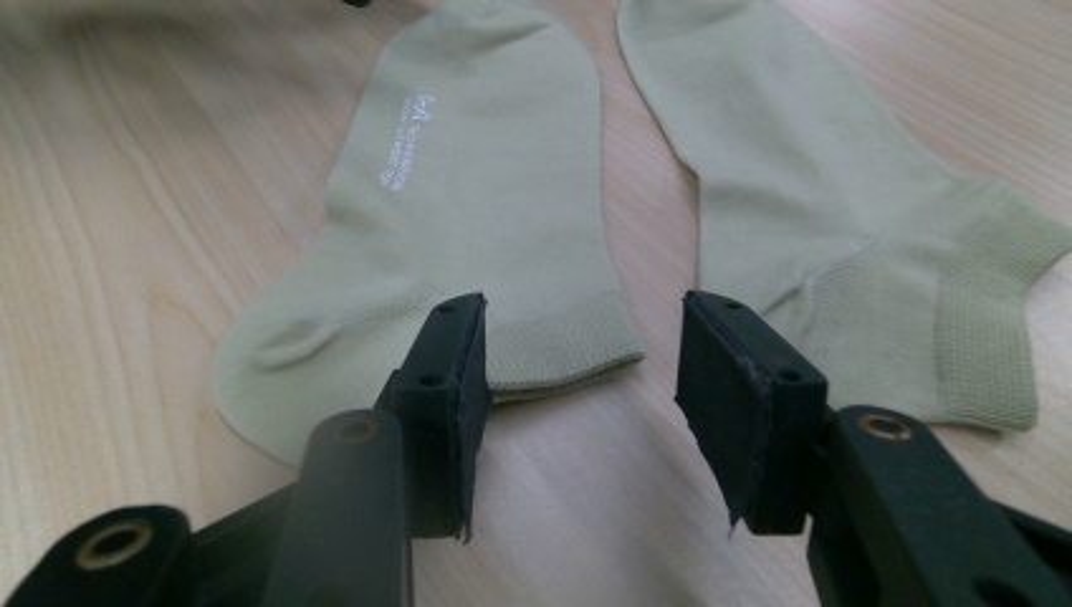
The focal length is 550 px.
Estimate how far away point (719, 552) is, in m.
0.108
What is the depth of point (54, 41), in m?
0.210
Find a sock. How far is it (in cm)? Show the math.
Pixel: (883, 254)
Opposite edges: (627, 65), (1032, 381)
Apparent span = sqrt((1032 - 627)**2 + (381 - 65)**2) = 514 px
Physical span ~ 15.0 cm
Depth = focal length * physical span / apparent span = 550 * 15.0 / 514 = 16.1 cm
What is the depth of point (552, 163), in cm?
17.0
